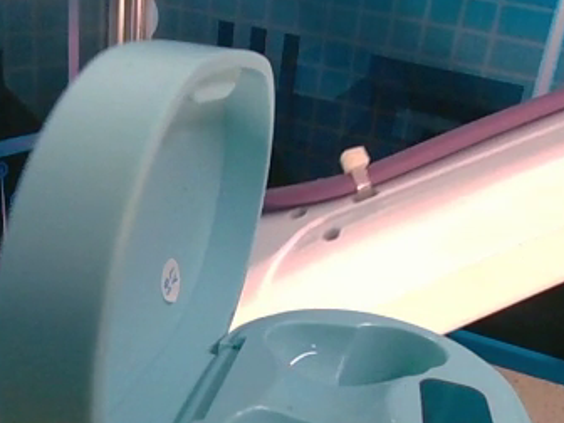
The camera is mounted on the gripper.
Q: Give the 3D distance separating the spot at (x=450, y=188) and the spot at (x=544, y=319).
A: 61.3 cm
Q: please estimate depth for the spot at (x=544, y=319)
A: About 73.9 cm.
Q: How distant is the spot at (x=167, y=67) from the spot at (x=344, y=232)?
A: roughly 13.7 cm
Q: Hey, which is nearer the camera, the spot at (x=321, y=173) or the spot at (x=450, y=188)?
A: The spot at (x=450, y=188), it seems.
